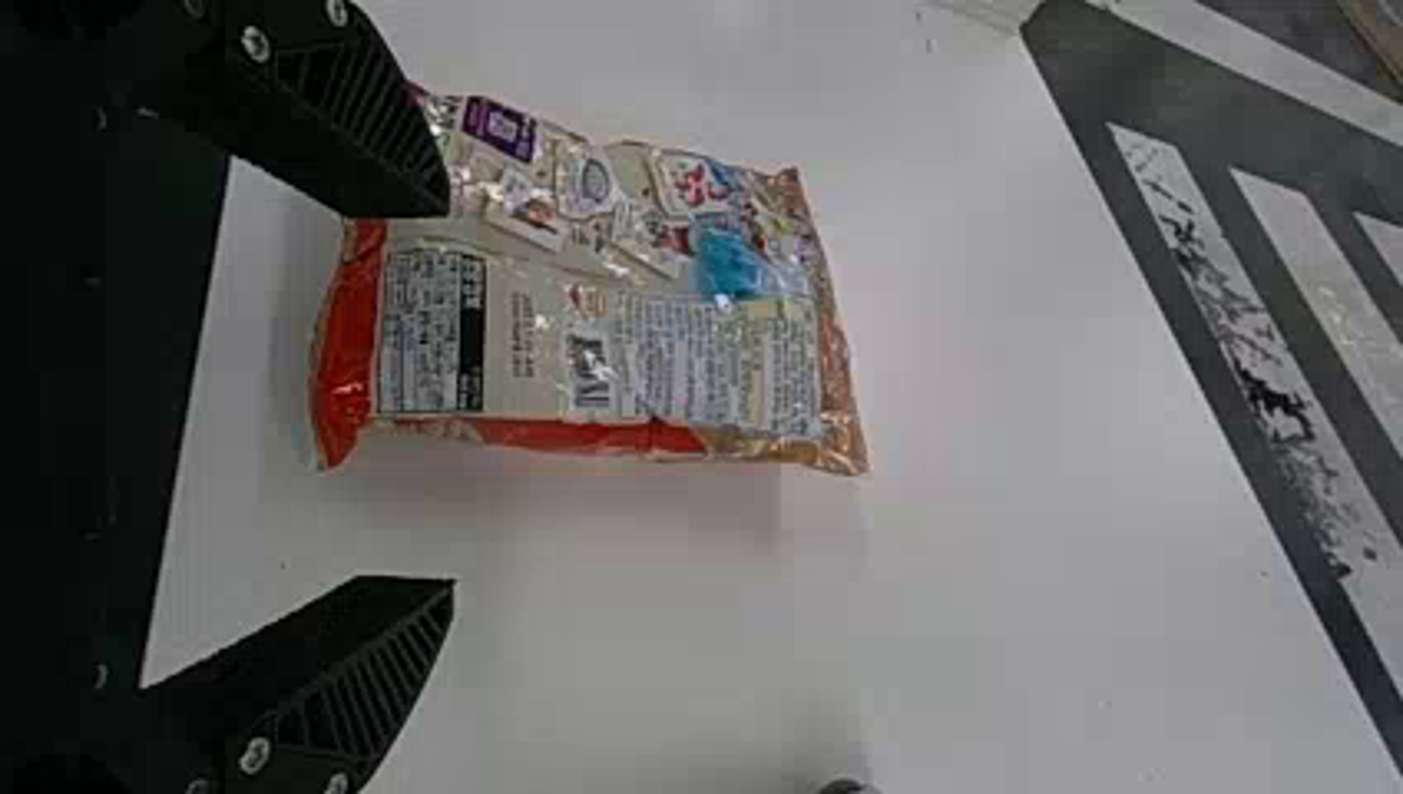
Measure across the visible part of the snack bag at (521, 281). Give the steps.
True span ≈ 20.1 cm
Edge pixels: (336, 279), (833, 285)
Span in pixels = sqrt((833 - 336)^2 + (285 - 279)^2) = 497 px
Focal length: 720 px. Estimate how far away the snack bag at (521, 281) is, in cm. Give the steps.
Depth = focal length * true span / span in pixels = 720 * 20.1 / 497 = 29.1 cm
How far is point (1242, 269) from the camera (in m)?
2.486
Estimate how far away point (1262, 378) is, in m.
2.174
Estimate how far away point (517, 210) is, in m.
0.284
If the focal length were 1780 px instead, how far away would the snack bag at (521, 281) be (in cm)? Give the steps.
Depth = focal length * true span / span in pixels = 1780 * 20.1 / 497 = 72.0 cm
